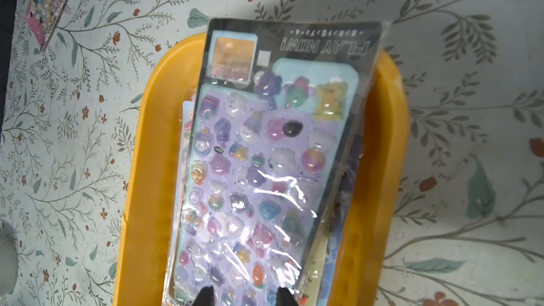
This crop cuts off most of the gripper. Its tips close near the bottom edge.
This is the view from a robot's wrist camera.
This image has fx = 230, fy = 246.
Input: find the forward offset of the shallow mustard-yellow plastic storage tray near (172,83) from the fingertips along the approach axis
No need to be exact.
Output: That'd be 11cm.
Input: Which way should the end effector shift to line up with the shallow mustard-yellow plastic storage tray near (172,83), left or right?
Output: I'd say left.
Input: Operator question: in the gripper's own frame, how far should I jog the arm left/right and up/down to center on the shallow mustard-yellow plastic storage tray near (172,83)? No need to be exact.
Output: The gripper should go 6cm left and 7cm up.
